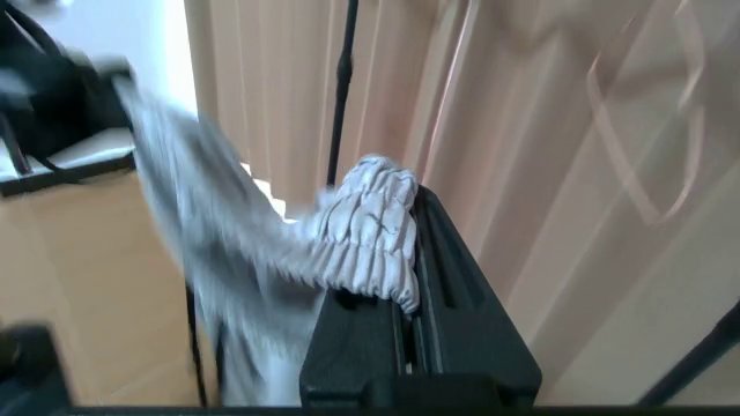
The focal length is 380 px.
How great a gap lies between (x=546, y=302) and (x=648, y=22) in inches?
21.98

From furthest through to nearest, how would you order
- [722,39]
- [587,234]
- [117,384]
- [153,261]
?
[153,261] > [117,384] > [587,234] > [722,39]

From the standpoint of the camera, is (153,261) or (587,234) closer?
(587,234)

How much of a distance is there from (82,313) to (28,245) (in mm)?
398

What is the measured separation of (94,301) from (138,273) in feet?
0.456

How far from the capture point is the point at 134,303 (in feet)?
3.686

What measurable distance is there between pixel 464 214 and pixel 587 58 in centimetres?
39.7

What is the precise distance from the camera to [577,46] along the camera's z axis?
0.579m

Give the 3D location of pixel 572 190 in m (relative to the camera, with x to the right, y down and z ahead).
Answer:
(0.370, -0.031, 0.679)

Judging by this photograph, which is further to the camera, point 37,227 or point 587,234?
point 37,227

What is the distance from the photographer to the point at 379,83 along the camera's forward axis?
2.747 feet

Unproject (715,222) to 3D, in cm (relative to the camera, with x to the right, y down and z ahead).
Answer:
(52.6, 2.3, 56.6)

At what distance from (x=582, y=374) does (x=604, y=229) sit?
0.373 m

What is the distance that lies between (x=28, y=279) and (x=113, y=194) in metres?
0.432

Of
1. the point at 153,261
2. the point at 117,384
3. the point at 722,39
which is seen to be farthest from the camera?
the point at 153,261

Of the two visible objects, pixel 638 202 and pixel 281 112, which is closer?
pixel 638 202

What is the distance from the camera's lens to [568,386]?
0.880 m

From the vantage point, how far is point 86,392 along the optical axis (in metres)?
0.919

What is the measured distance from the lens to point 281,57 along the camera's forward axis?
3.313 ft

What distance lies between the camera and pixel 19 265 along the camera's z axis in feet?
3.880

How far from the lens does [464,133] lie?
0.760 metres

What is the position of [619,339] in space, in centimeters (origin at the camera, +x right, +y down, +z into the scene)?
(50.0, 26.2, 74.4)

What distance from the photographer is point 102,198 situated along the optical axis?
145.9cm
